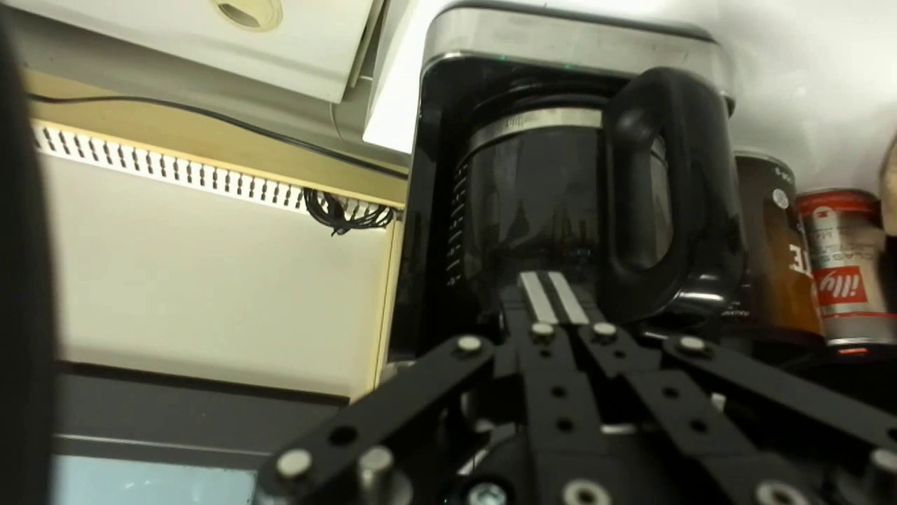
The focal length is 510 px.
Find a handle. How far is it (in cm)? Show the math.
Location: (668, 106)
Endpoints: (669, 324), (675, 69)
Size in pixels = sqrt((675 - 669)^2 + (324 - 69)^2) = 255 px
Actual size ≈ 13.2 cm
Distance from the camera = focal length * actual size / size in pixels = 510 * 13.2 / 255 = 26.4 cm
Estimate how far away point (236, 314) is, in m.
0.561
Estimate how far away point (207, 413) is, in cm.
51.2
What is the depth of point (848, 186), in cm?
49.0
